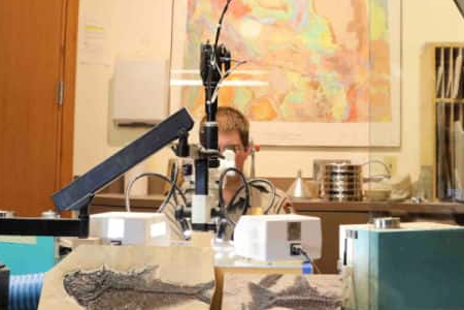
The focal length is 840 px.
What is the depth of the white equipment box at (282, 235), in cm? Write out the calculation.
Edge pixels: (231, 240), (322, 238)
Real size ~ 28.3 cm
Size in pixels = sqrt((322 - 231)**2 + (240 - 238)**2) = 91 px
Depth = focal length * real size / size in pixels = 840 * 28.3 / 91 = 261.2 cm
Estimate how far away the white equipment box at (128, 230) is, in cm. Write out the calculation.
Edge pixels: (89, 228), (174, 228)
Real size ~ 26.1 cm
Size in pixels = 174 - 89 = 85 px
Depth = focal length * real size / size in pixels = 840 * 26.1 / 85 = 257.9 cm
